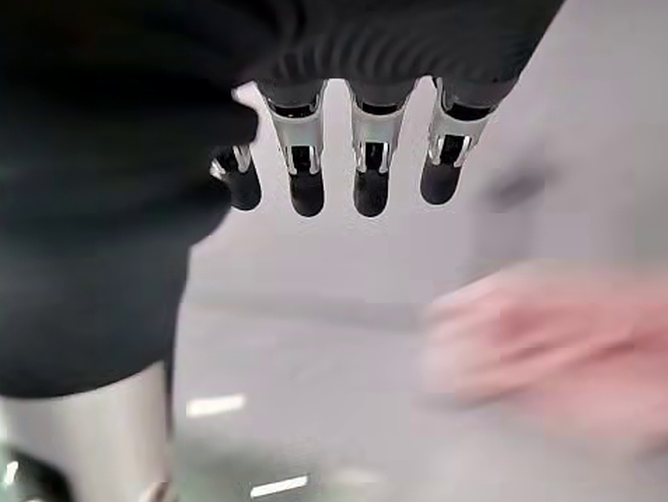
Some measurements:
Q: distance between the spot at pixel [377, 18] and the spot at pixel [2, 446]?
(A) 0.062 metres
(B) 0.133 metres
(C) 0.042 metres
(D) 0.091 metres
D
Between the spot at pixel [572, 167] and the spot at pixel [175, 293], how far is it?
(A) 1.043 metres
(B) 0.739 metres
B
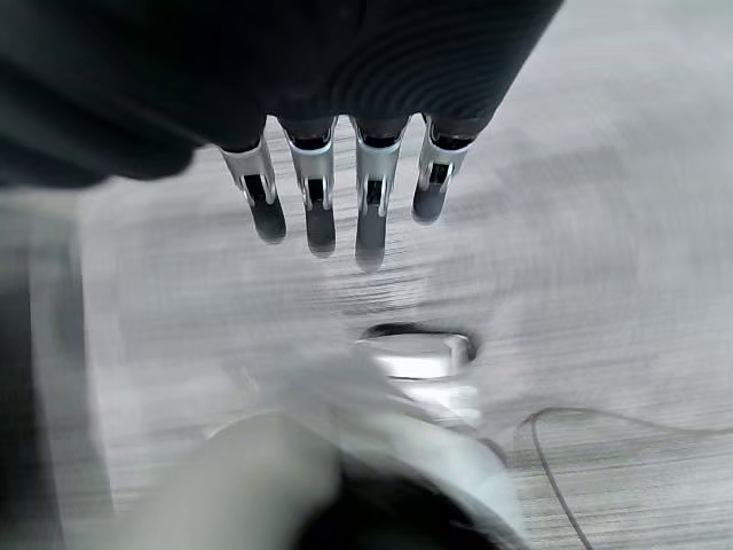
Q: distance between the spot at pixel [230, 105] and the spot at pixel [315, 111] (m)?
0.016 metres
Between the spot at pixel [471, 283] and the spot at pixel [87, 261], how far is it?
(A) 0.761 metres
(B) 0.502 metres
A
